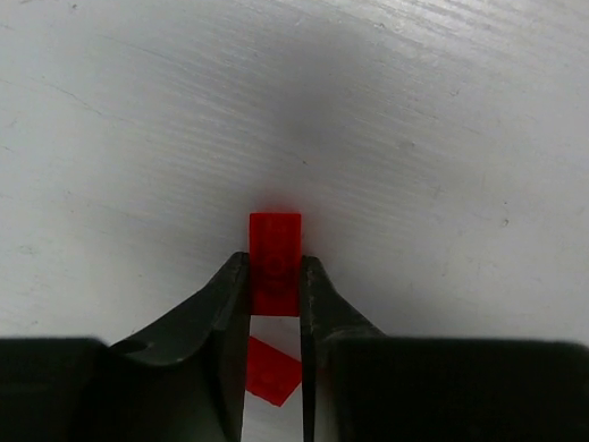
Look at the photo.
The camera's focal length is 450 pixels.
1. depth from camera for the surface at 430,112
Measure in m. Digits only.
0.130
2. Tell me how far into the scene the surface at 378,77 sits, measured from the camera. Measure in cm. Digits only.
12.7
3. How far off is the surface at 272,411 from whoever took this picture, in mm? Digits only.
181
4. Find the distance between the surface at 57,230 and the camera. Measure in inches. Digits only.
6.1
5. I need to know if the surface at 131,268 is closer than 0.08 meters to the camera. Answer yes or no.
no
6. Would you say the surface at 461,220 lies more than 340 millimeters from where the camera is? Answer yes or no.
no
